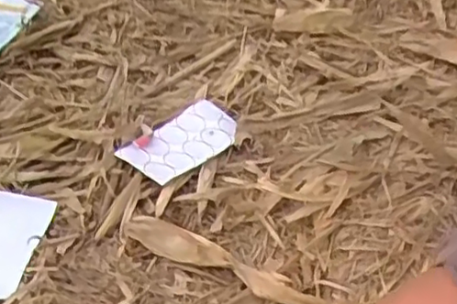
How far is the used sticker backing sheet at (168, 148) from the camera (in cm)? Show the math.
Edges: (137, 170), (229, 115)
True size: about 16.9 cm
Size in pixels = sqrt((229 - 137)^2 + (170 - 115)^2) = 107 px
Focal length: about 660 px
Depth = focal length * true size / size in pixels = 660 * 16.9 / 107 = 104.2 cm
